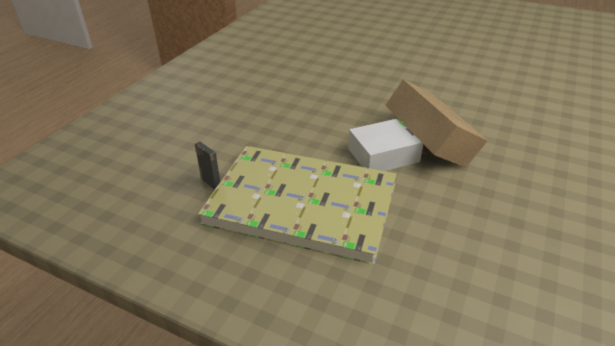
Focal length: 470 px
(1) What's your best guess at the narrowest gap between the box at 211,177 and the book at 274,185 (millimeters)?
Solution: 5
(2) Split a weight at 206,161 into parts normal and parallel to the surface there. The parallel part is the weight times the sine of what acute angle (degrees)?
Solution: 90
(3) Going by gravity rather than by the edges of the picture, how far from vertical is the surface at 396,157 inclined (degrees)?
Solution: 0
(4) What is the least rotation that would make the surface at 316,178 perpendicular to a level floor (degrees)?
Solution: 90
